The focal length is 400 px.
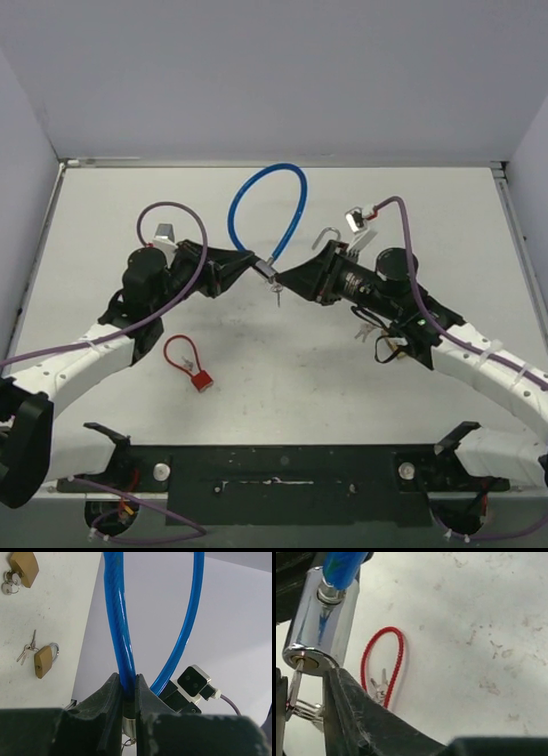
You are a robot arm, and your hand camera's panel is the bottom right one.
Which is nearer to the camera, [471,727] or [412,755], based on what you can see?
[412,755]

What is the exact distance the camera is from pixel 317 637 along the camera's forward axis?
0.150 metres

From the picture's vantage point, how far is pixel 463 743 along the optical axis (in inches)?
1.46

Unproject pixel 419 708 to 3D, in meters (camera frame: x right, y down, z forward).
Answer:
(0.005, 0.054, 0.421)

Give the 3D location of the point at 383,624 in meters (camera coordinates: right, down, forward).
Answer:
(-0.035, -0.035, 0.483)

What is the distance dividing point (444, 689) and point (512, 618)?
0.090m

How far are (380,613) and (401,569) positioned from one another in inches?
2.32

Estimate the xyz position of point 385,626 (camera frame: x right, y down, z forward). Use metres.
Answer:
(-0.033, -0.032, 0.481)

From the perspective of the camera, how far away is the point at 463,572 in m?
0.433

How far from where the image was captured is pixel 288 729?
539 millimetres

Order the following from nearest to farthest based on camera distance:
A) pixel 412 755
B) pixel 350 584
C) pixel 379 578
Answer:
pixel 412 755 < pixel 350 584 < pixel 379 578

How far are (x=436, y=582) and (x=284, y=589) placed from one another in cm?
26.3

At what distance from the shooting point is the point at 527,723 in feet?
1.162

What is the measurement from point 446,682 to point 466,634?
1.94 inches

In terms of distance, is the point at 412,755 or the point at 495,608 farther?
the point at 495,608

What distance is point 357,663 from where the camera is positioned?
49.3 cm

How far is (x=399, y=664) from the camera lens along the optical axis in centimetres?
43.9

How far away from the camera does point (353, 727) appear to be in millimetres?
88

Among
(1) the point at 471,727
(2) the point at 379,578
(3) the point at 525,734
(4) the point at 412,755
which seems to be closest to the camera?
(4) the point at 412,755

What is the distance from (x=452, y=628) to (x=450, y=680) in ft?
0.172

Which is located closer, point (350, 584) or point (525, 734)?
point (350, 584)

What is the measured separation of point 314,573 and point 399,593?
320 mm

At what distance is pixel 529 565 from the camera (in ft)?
1.283
